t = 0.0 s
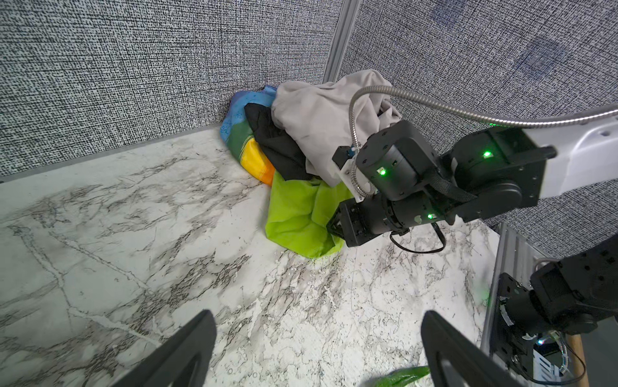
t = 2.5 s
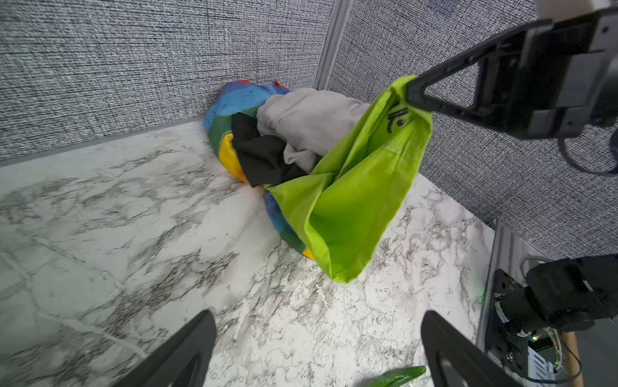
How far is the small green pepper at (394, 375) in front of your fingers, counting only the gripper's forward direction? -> 11 centimetres.
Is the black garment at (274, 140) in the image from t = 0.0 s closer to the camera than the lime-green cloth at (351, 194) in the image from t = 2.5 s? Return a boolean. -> False
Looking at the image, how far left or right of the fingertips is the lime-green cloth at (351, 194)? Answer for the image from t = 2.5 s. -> Right 4 centimetres.
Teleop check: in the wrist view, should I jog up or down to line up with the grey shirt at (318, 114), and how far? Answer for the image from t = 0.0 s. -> Up 3 centimetres.
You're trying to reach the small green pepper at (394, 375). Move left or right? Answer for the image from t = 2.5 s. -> Right.
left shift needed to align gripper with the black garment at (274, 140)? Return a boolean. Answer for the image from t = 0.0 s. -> True
